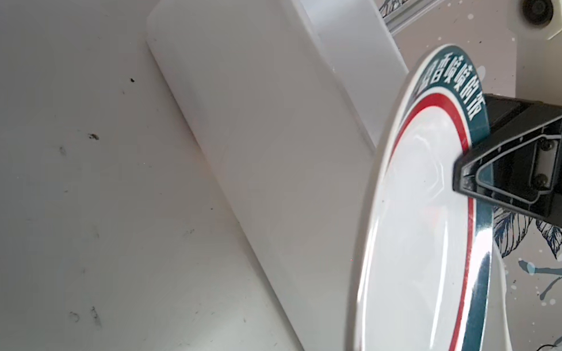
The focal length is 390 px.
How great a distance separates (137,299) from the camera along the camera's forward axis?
257 mm

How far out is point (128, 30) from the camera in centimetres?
35.3

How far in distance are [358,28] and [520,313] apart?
78.8 cm

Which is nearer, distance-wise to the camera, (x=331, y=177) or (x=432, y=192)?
(x=432, y=192)

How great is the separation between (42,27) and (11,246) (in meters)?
0.145

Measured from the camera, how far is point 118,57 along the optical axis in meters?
0.331

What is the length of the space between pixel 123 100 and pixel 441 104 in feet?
0.793

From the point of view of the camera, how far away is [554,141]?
0.203 m

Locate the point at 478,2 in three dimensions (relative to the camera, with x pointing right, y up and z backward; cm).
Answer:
(48.1, 39.4, -86.2)

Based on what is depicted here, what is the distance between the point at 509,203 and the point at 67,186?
0.852 feet

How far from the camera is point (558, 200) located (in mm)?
211

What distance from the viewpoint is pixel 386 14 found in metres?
0.963

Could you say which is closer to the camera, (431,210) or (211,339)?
(431,210)

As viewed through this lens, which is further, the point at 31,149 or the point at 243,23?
the point at 243,23

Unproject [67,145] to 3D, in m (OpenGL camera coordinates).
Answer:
(-0.125, 0.018, -0.267)

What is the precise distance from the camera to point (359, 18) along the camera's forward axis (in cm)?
51.9

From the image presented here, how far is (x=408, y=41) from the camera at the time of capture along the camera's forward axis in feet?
3.167

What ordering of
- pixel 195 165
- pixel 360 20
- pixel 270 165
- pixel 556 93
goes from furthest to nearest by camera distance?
pixel 360 20
pixel 195 165
pixel 270 165
pixel 556 93

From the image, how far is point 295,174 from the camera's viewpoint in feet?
0.950

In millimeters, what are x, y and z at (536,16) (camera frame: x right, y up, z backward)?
(150, 88, -202)

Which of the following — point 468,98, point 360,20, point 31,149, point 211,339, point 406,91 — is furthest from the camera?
point 360,20

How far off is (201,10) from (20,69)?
0.119 meters

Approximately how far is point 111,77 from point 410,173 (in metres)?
0.248
